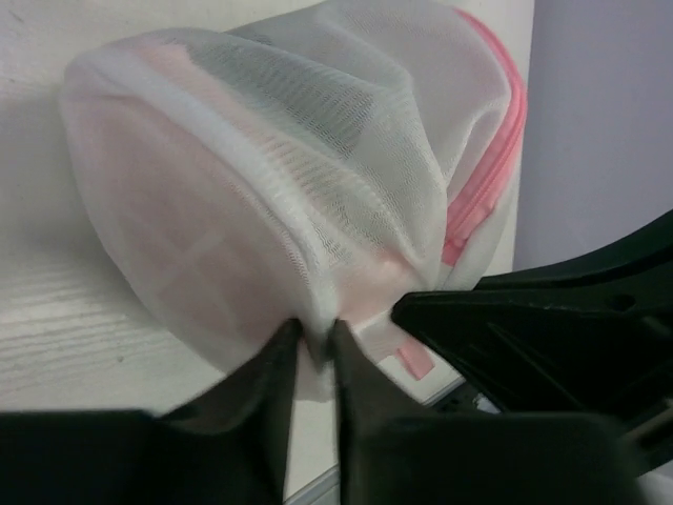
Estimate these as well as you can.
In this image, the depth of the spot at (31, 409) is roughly 0.201 meters.
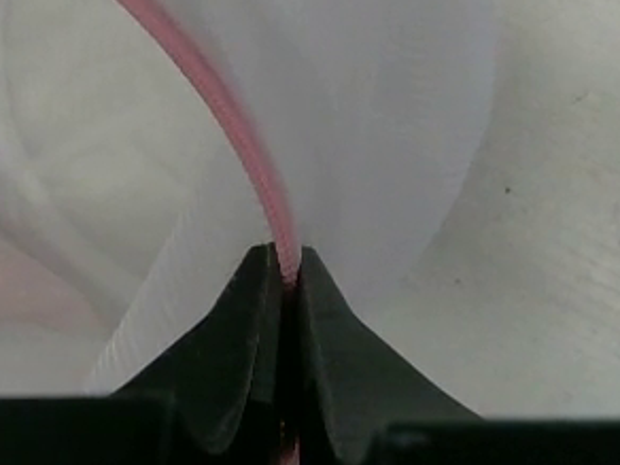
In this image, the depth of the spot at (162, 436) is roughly 0.040 meters.
